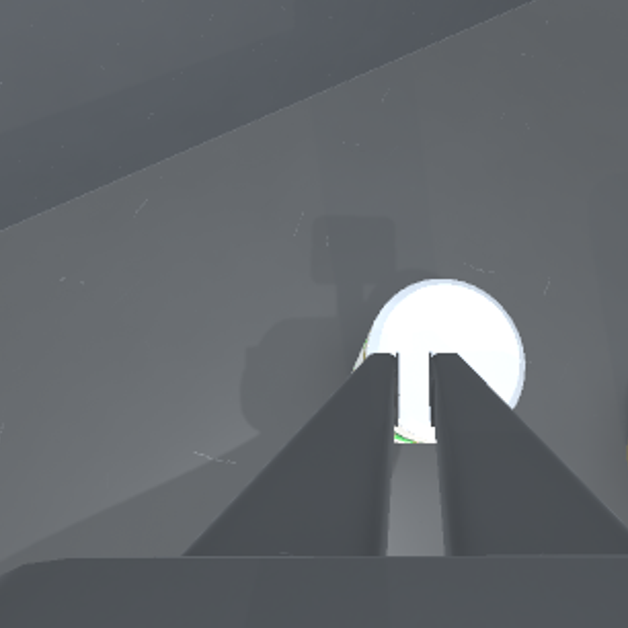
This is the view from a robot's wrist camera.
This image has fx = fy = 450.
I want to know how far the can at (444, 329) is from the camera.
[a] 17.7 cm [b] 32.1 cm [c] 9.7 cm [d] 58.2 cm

a

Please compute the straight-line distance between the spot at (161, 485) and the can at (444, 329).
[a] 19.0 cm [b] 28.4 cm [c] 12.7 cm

a

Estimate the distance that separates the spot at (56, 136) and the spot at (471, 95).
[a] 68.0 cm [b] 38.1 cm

b

